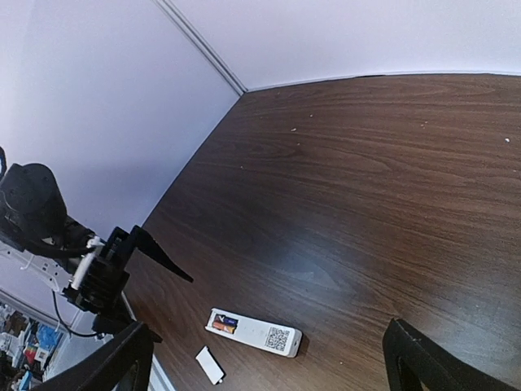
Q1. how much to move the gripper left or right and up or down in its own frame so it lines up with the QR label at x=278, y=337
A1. right: 14 mm / down: 189 mm

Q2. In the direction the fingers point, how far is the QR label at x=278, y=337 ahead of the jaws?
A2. 143 mm

